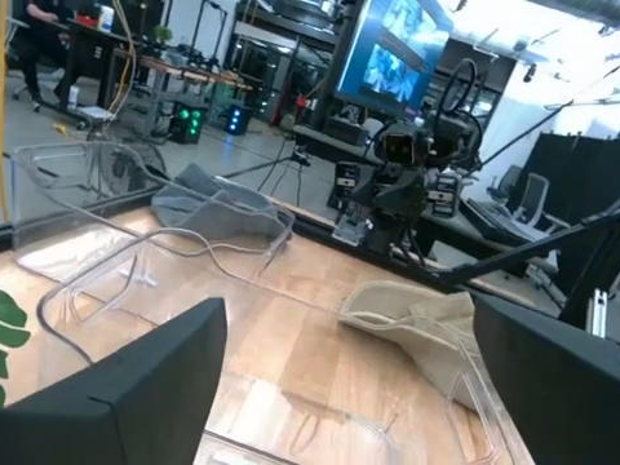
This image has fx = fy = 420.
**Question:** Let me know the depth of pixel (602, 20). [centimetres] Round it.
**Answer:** 452 centimetres

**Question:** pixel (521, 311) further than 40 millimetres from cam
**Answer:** yep

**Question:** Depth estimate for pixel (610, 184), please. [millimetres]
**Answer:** 3991 millimetres

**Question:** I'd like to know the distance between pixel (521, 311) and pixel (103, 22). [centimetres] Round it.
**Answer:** 499 centimetres

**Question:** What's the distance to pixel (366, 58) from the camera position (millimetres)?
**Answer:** 1208 millimetres

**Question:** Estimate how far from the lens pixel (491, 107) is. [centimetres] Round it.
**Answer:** 506 centimetres

